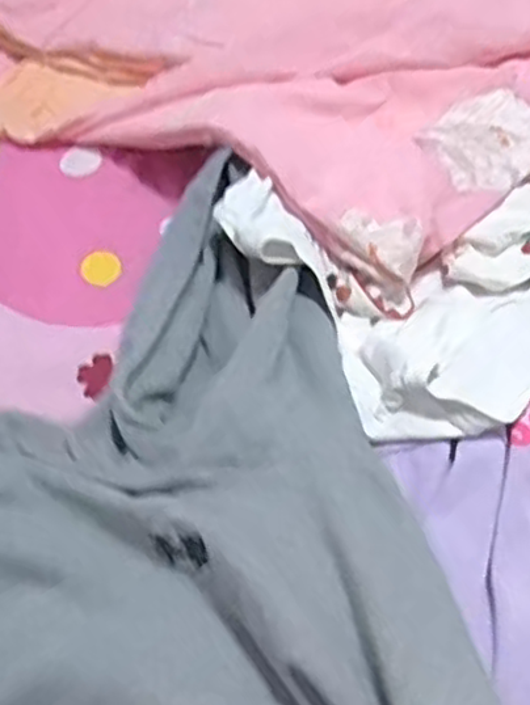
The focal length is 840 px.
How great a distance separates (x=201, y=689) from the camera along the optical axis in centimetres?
57.6

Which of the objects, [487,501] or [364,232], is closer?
[487,501]

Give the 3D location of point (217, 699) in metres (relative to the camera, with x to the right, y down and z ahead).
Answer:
(-0.032, 0.233, 0.566)

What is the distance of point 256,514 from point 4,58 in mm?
641

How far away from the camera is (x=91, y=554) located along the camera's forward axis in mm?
668

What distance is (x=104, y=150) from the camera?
3.030 feet

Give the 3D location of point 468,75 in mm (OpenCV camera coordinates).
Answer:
(221, -301, 911)

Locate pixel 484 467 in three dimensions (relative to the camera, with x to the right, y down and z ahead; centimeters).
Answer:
(17.7, 9.3, 67.7)

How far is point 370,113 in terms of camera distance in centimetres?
89.7

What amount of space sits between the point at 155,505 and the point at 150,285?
242 millimetres

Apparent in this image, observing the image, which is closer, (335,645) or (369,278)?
(335,645)

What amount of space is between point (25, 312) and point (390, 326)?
13.92 inches

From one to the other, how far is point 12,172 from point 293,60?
0.324m

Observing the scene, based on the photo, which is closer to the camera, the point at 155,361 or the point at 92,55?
the point at 155,361

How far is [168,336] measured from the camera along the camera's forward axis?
772 millimetres

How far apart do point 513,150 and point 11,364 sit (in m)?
0.548

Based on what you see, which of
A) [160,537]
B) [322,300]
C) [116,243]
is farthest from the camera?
[116,243]

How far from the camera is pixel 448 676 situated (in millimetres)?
462

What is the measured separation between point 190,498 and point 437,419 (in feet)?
0.687

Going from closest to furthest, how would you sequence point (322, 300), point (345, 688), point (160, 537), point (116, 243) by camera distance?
point (345, 688) → point (160, 537) → point (322, 300) → point (116, 243)

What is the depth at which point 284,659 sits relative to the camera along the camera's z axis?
52.5cm

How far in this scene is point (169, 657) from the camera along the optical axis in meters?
0.603

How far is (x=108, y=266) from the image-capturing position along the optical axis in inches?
34.08
